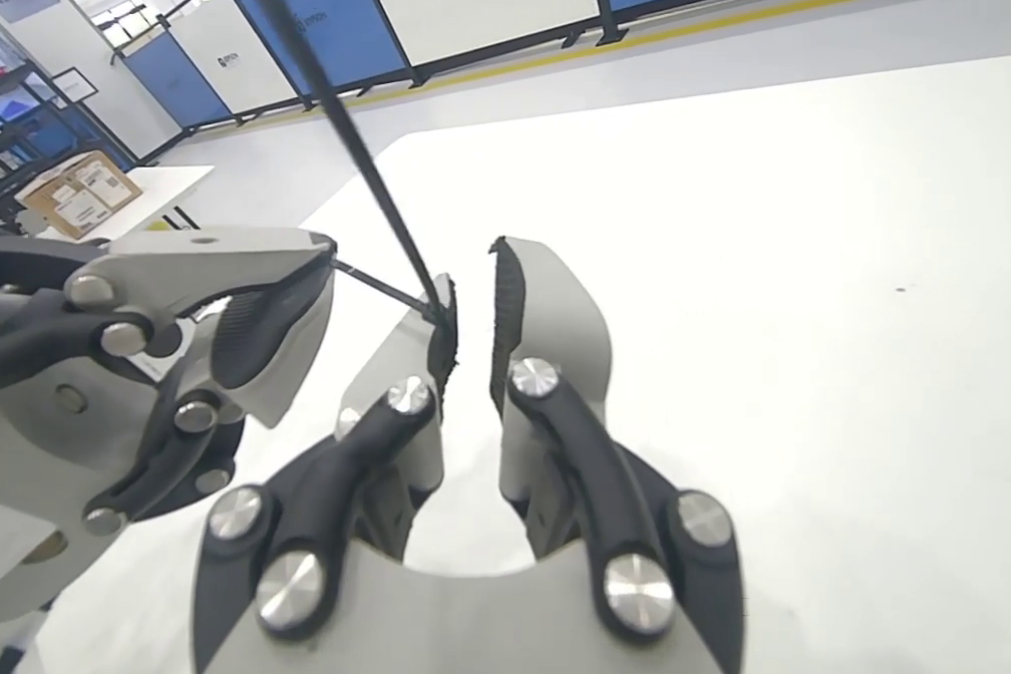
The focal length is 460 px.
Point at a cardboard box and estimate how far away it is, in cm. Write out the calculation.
Pixel: (83, 190)
Edges: (44, 218), (115, 166)
Size in the image = sqrt((115 - 44)^2 + (218 - 166)^2) = 88 px
True size: about 22.8 cm
Depth = focal length * true size / size in the image = 460 * 22.8 / 88 = 119.2 cm
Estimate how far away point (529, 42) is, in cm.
248.6
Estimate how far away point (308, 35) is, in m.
3.14
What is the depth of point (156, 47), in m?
3.99
